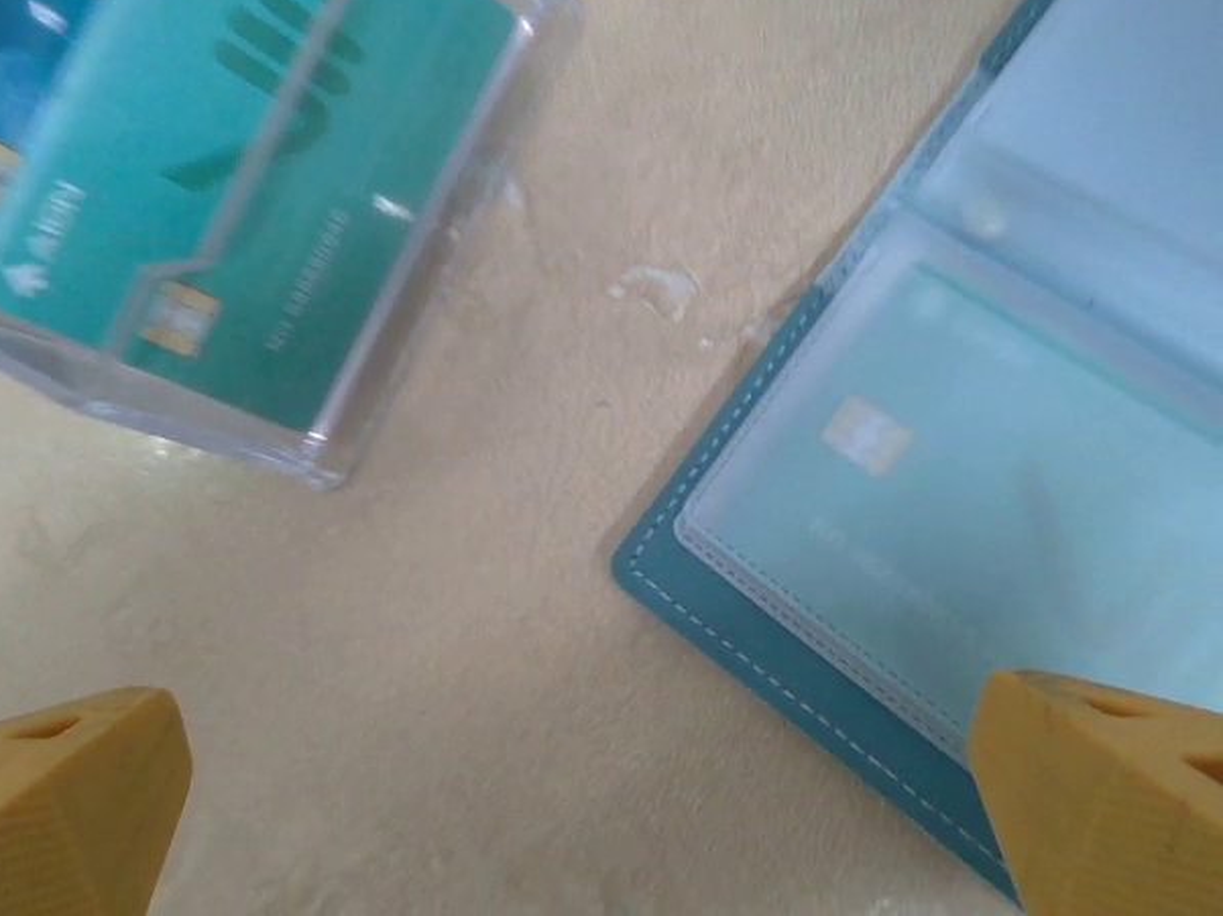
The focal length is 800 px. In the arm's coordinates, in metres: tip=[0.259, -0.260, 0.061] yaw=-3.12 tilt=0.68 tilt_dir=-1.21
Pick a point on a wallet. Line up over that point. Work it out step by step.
Wallet: at (959, 479)
Where the gripper would land: (635, 670)
Error right in the image ~ 0.051 m
Error up in the image ~ 0.029 m
Image right, in the arm's axes = (cos(yaw), sin(yaw)) = (cos(-3.12), sin(-3.12)) = (-1.000, -0.022)
Image up, in the arm's axes = (-sin(yaw), cos(yaw)) = (0.022, -1.000)
Move = error right * image right + error up * image up = 0.051 * (-1.000, -0.022) + 0.029 * (0.022, -1.000) = (-0.050, -0.030) m
Goal = tip + move = (0.259, -0.260) + (-0.050, -0.030) = (0.209, -0.290) m
Length of the move = sqrt((-0.050)**2 + (-0.030)**2) = 0.058 m
Lined up before moving (within 0.02 m)? 0.058 >= 0.02, so no
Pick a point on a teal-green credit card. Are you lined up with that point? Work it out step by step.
Teal-green credit card: at (198, 35)
Where the gripper would land: (635, 670)
Error right in the image ~ -0.059 m
Error up in the image ~ 0.098 m
Image right, in the arm's axes = (cos(yaw), sin(yaw)) = (cos(-3.12), sin(-3.12)) = (-1.000, -0.022)
Image up, in the arm's axes = (-sin(yaw), cos(yaw)) = (0.022, -1.000)
Move = error right * image right + error up * image up = -0.059 * (-1.000, -0.022) + 0.098 * (0.022, -1.000) = (0.061, -0.097) m
Goal = tip + move = (0.259, -0.260) + (0.061, -0.097) = (0.320, -0.357) m
Length of the move = sqrt(0.061**2 + (-0.097)**2) = 0.115 m
Lined up (within 0.02 m)? 0.115 >= 0.02, so no
